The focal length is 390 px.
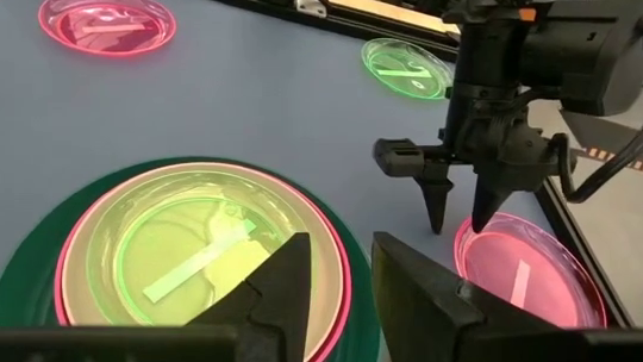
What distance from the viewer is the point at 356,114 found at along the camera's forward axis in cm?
49.0

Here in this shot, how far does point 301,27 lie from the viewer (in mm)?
602

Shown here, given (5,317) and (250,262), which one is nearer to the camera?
(5,317)

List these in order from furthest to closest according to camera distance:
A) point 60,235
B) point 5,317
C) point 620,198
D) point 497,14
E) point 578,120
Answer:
1. point 578,120
2. point 620,198
3. point 497,14
4. point 60,235
5. point 5,317

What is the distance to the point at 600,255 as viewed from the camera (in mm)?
1688

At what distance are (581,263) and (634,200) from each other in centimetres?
208.2

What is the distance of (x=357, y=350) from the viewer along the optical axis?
261 mm

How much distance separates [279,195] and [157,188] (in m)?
0.097

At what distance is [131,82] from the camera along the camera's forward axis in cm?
40.6

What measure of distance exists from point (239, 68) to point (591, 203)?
202.1cm

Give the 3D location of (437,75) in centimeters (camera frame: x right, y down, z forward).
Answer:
(17.9, -16.4, 60.7)

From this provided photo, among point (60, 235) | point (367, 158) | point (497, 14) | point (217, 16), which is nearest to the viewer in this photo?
point (60, 235)

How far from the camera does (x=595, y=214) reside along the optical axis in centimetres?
186.5

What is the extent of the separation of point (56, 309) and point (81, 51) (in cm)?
32.6

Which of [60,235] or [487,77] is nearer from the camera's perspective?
[60,235]

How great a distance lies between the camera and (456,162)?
35.7 centimetres

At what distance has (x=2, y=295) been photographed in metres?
0.211

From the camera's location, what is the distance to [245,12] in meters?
0.584

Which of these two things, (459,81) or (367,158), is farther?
(367,158)

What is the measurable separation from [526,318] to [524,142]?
11.99 inches

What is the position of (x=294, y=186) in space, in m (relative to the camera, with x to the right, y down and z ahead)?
(-0.025, 0.005, 0.354)

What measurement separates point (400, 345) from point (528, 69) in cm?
28.7

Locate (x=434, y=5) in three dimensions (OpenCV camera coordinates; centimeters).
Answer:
(69.5, -109.1, 242.0)
